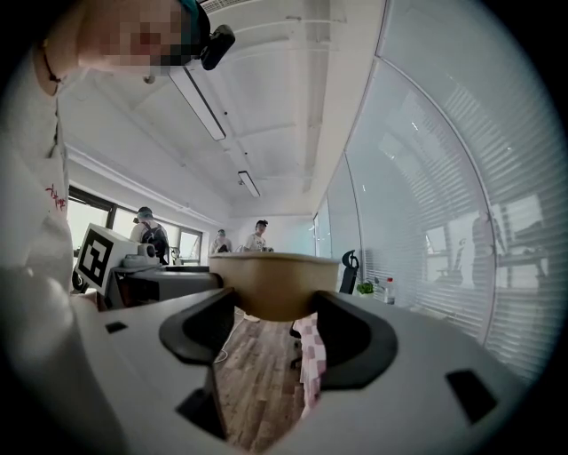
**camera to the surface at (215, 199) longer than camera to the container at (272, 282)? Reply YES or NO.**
YES

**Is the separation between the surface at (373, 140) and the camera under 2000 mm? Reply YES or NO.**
YES

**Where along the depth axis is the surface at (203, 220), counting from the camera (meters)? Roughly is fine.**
3.50 m

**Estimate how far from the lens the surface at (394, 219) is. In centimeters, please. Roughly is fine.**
74 cm

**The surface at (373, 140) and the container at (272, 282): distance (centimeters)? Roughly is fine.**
132 cm

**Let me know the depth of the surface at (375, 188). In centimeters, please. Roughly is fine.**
94 cm

